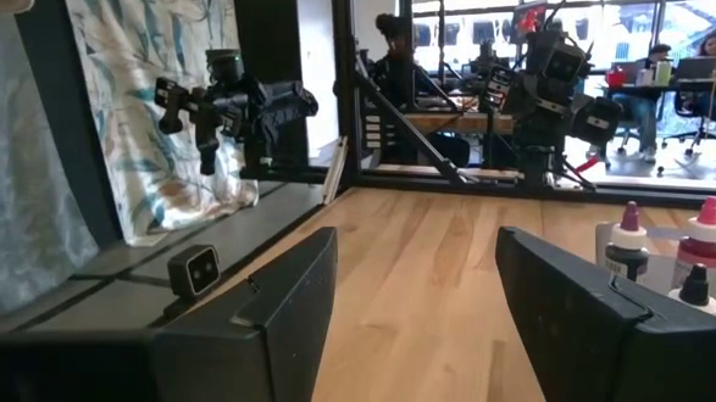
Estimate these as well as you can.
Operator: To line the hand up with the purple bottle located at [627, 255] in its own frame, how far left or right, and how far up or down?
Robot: right 20.0 cm; down 12.8 cm
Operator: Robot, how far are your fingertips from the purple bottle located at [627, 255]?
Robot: 31.5 cm
